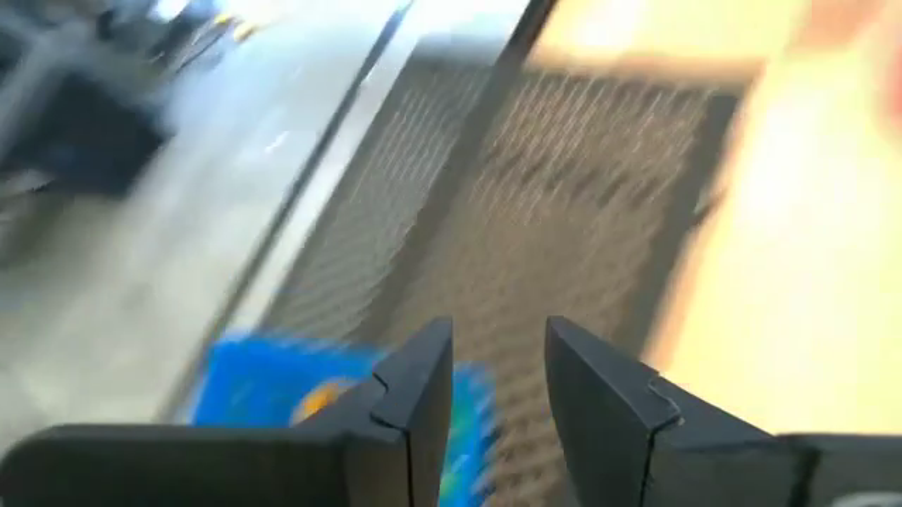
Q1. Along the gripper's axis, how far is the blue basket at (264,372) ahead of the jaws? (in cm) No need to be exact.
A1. Still 11 cm.

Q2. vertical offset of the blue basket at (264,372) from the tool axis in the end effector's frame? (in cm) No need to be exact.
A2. Move the gripper 8 cm down.

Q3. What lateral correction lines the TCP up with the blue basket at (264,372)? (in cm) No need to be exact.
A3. For the blue basket at (264,372): 11 cm left.

